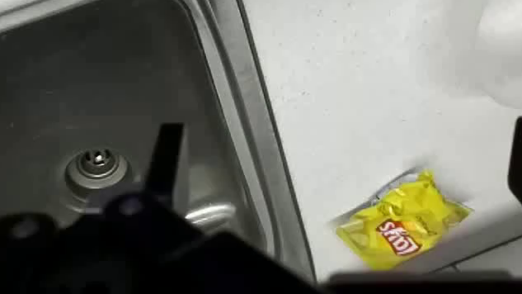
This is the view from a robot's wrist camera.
**will need to grip the yellow bag, how wide is it**
Approx. 88 millimetres

**Sanity check: how long is the yellow bag really?**
Approx. 130 millimetres

**Along the viewing direction, how far away is the yellow bag?**
Approx. 733 millimetres

